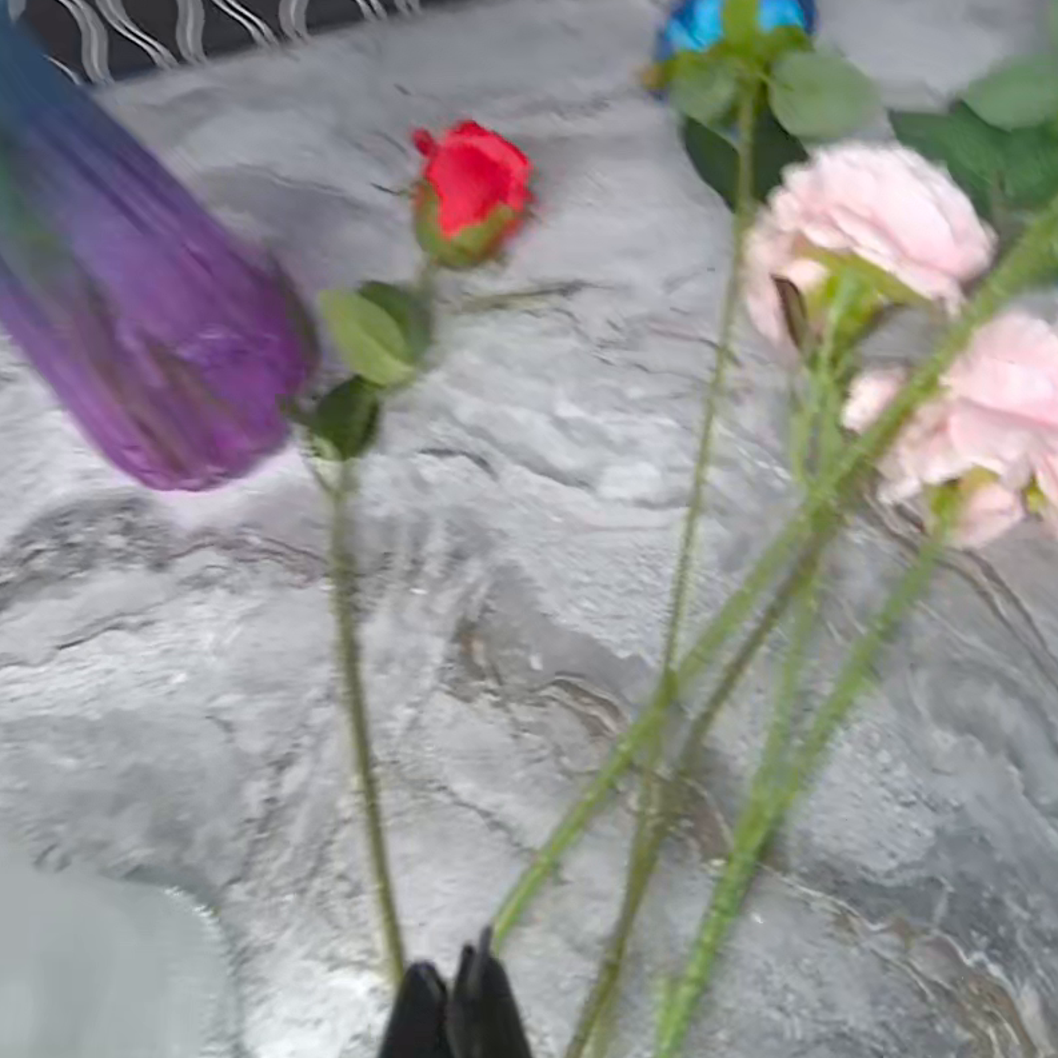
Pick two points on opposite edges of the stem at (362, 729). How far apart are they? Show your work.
True size ≈ 18.5 cm
Edges: (336, 473), (388, 979)
Apparent size = sqrt((388 - 336)^2 + (979 - 473)^2) = 509 px
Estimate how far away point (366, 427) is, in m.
0.38
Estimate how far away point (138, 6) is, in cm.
60.9
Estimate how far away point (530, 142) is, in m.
0.45
